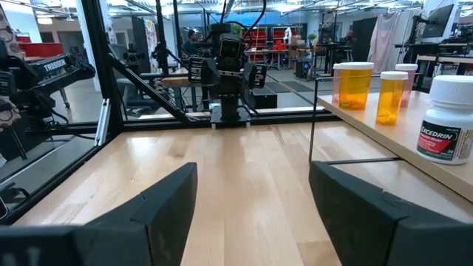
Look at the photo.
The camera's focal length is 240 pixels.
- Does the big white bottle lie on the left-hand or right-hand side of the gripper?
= right
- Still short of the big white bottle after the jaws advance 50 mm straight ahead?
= yes
